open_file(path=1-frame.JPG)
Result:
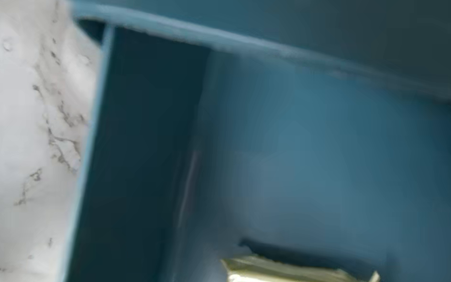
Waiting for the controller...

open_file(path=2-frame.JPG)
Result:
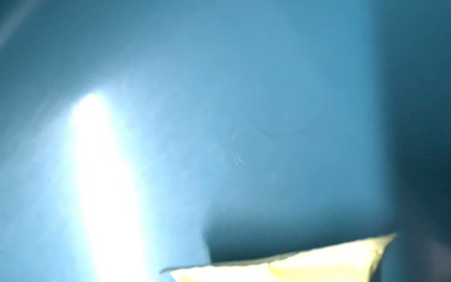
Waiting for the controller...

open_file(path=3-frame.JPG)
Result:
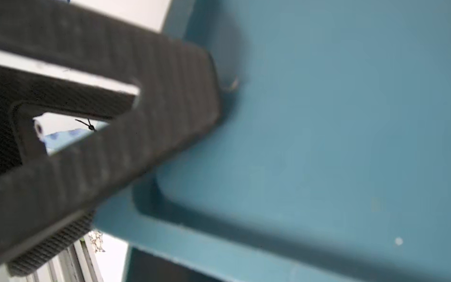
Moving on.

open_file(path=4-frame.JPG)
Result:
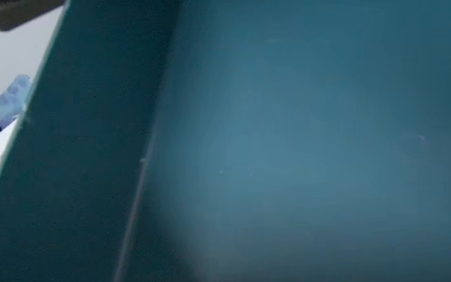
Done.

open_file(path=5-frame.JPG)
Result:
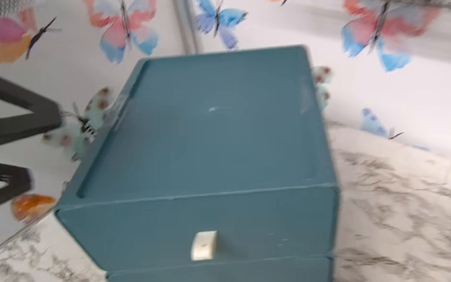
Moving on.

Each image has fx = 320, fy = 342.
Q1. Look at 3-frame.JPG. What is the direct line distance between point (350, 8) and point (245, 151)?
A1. 3.3 cm

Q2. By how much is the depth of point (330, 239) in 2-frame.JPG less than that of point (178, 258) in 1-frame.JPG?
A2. 3.7 cm

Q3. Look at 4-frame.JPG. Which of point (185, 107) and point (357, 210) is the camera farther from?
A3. point (185, 107)

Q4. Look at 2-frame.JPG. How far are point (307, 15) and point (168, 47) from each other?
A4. 3.7 cm

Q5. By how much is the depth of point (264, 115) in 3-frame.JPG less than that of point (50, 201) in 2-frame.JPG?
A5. 3.0 cm

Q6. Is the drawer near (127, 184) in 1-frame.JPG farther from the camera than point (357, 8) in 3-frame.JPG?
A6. yes

